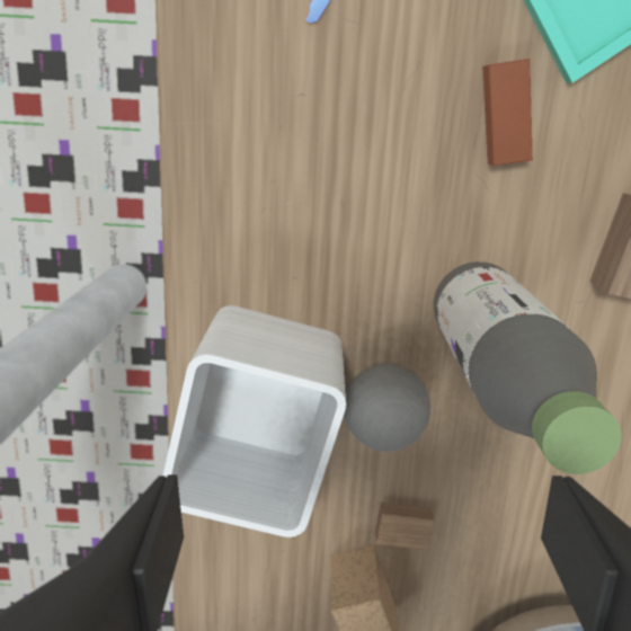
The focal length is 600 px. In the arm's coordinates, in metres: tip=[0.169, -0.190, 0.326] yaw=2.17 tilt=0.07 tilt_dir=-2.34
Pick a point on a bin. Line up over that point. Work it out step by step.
Bin: pixel (257, 421)
Where the gripper would land: (339, 247)
Error right in the image ≈ -0.056 m
Error up in the image ≈ -0.126 m
Image right, in the arm's axes = (cos(yaw), sin(yaw)) = (cos(2.17), sin(2.17)) = (-0.564, 0.826)
Image up, in the arm's axes = (-sin(yaw), cos(yaw)) = (-0.826, -0.564)
Move = error right · image right + error up · image up = -0.056 · (-0.564, 0.826) + (-0.126) · (-0.826, -0.564) = (0.136, 0.025) m
New position = tip + move = (0.169, -0.190) + (0.136, 0.025) = (0.305, -0.165) m
Length of the move = √(0.136² + 0.025²) = 0.138 m
Lined up before moving (within 0.02 m)? 0.138 ≥ 0.02, so no
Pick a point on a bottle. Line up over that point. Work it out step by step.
Bottle: pixel (526, 366)
Where the gripper would land: (339, 247)
Error right in the image ≈ 0.079 m
Error up in the image ≈ -0.021 m
Image right, in the arm's axes = (cos(yaw), sin(yaw)) = (cos(2.17), sin(2.17)) = (-0.564, 0.826)
Image up, in the arm's axes = (-sin(yaw), cos(yaw)) = (-0.826, -0.564)
Move = error right · image right + error up · image up = 0.079 · (-0.564, 0.826) + (-0.021) · (-0.826, -0.564) = (-0.027, 0.077) m
New position = tip + move = (0.169, -0.190) + (-0.027, 0.077) = (0.142, -0.113) m
Length of the move = √((-0.027)² + 0.077²) = 0.082 m
Lined up before moving (within 0.02 m)? 0.082 ≥ 0.02, so no
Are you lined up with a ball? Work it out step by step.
Ball: pixel (387, 408)
Where the gripper would land: (339, 247)
Error right in the image ≈ 0.030 m
Error up in the image ≈ -0.088 m
Image right, in the arm's axes = (cos(yaw), sin(yaw)) = (cos(2.17), sin(2.17)) = (-0.564, 0.826)
Image up, in the arm's axes = (-sin(yaw), cos(yaw)) = (-0.826, -0.564)
Move = error right · image right + error up · image up = 0.030 · (-0.564, 0.826) + (-0.088) · (-0.826, -0.564) = (0.056, 0.074) m
New position = tip + move = (0.169, -0.190) + (0.056, 0.074) = (0.225, -0.116) m
Length of the move = √(0.056² + 0.074²) = 0.093 m
Lined up (within 0.02 m)? 0.093 ≥ 0.02, so no
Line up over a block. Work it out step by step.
Block: pixel (508, 112)
Where the gripper would land: (339, 247)
Error right in the image ≈ 0.096 m
Error up in the image ≈ 0.084 m
Image right, in the arm's axes = (cos(yaw), sin(yaw)) = (cos(2.17), sin(2.17)) = (-0.564, 0.826)
Image up, in the arm's axes = (-sin(yaw), cos(yaw)) = (-0.826, -0.564)
Move = error right · image right + error up · image up = 0.096 · (-0.564, 0.826) + 0.084 · (-0.826, -0.564) = (-0.124, 0.032) m
New position = tip + move = (0.169, -0.190) + (-0.124, 0.032) = (0.045, -0.158) m
Length of the move = √((-0.124)² + 0.032²) = 0.128 m
Lined up before moving (within 0.02 m)? 0.128 ≥ 0.02, so no
